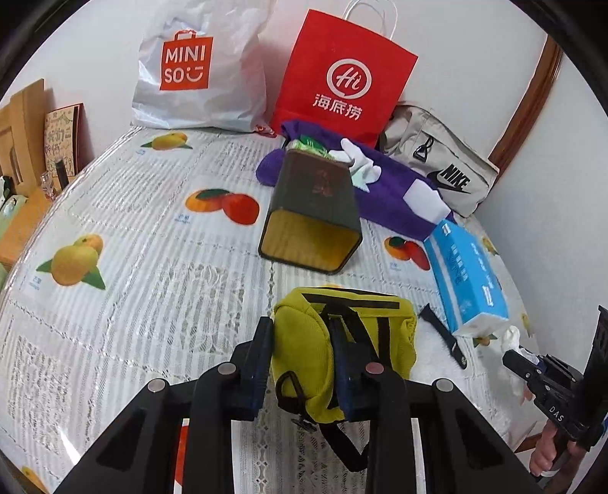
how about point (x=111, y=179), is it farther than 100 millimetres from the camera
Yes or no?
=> yes
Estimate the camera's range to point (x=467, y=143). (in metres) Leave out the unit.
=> 0.430
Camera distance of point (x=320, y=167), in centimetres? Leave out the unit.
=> 24.1
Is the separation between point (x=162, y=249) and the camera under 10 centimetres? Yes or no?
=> no
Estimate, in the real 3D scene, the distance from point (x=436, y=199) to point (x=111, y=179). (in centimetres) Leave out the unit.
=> 48.1
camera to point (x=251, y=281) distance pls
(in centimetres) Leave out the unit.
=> 19.7
